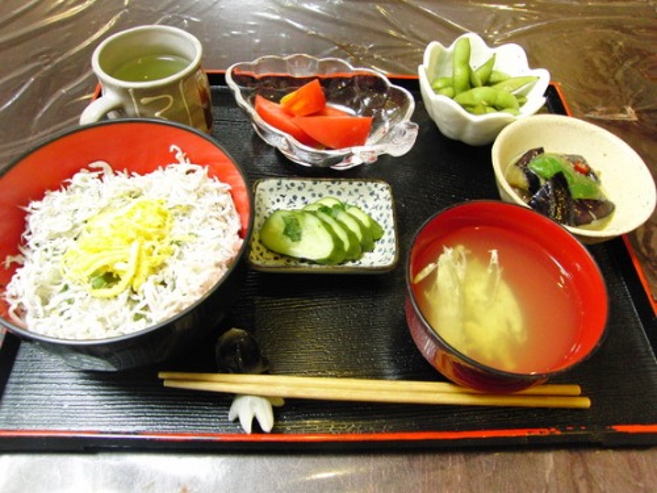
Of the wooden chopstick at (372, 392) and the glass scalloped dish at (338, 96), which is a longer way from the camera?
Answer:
The glass scalloped dish is further away.
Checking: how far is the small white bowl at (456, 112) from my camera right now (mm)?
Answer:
Around 425 mm.
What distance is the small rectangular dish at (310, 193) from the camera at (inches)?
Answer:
16.4 in, roughly.
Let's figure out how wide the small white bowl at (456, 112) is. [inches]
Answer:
3.6 in
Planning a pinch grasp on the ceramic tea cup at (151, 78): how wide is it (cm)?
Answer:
Best guess: 7.4 cm.
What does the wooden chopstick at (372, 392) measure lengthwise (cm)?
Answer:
I'd guess 22.6 cm.
